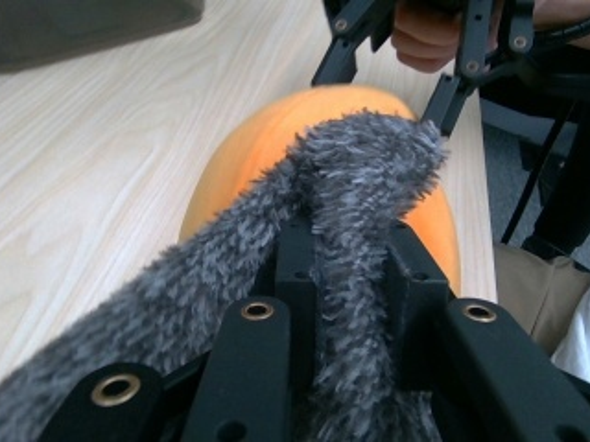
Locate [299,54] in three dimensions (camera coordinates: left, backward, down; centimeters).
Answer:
(-0.5, -36.7, -15.3)

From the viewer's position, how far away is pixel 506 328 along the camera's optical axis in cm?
6.6

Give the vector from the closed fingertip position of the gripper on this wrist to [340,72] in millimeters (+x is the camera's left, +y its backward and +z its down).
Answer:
(-8, -70, -76)

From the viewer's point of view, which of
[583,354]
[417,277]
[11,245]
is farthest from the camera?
[583,354]

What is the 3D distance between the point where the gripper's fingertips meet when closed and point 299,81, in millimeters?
259

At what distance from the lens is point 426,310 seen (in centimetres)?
7.5

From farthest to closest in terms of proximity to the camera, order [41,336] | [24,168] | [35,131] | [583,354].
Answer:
[583,354]
[35,131]
[24,168]
[41,336]

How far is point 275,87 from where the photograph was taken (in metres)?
0.329

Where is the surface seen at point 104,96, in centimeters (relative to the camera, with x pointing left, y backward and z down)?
(13.7, -29.2, -9.0)

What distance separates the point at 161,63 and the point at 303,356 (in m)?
0.314

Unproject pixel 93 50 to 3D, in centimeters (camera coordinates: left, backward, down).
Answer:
(16.1, -32.3, -13.6)

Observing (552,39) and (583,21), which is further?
(552,39)

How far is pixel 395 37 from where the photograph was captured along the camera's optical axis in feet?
0.796

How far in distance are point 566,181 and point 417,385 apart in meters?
0.481

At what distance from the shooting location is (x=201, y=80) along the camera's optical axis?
12.62 inches

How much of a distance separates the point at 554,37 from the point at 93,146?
13.27 inches

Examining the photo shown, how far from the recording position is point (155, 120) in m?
0.283

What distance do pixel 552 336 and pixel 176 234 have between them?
31.8 centimetres

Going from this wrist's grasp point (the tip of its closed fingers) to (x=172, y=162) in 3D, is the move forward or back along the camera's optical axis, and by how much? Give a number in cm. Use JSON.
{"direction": "forward", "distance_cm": 14.8}

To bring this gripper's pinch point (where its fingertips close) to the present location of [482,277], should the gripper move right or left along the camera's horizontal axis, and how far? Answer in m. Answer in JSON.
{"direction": "right", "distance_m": 0.100}

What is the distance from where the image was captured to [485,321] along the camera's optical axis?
6.8 centimetres

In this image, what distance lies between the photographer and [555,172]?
1.327 metres

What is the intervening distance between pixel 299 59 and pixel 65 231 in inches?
9.61

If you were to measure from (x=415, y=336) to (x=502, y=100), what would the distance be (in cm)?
138.7

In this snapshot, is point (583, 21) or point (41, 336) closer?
point (41, 336)

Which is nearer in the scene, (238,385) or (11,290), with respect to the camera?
(238,385)

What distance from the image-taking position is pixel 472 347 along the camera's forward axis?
61 millimetres
